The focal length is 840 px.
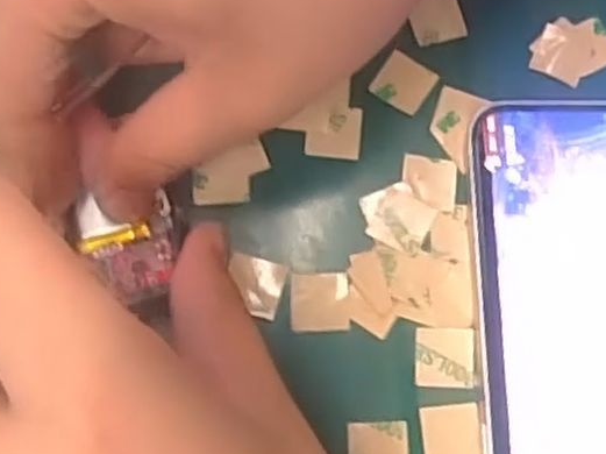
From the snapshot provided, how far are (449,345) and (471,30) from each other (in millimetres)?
91

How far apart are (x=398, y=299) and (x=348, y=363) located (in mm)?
21

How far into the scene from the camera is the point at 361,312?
0.736 feet

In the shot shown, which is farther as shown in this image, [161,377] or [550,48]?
[550,48]

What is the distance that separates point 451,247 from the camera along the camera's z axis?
22.8 cm

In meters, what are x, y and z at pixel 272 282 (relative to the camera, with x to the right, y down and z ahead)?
(-0.008, 0.014, 0.226)

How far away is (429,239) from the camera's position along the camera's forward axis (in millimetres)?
228

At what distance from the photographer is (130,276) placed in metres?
0.216

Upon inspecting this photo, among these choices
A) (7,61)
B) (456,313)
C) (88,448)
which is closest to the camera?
(88,448)

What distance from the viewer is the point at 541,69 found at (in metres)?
0.240

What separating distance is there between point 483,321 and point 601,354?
31mm

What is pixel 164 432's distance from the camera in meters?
0.142

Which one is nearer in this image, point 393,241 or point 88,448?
point 88,448

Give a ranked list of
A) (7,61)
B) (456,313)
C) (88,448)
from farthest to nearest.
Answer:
(456,313)
(7,61)
(88,448)

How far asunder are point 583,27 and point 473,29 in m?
0.033

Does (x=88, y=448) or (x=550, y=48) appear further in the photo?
(x=550, y=48)

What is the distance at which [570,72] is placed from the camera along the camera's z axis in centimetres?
23.9

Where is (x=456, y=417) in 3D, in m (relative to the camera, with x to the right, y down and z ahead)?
(0.040, 0.049, 0.219)

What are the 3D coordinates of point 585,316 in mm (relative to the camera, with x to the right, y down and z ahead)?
(74, 23, 219)

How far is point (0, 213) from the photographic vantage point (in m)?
0.150

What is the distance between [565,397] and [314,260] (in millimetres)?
73

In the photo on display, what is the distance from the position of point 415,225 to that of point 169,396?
102mm

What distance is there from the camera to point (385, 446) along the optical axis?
217mm
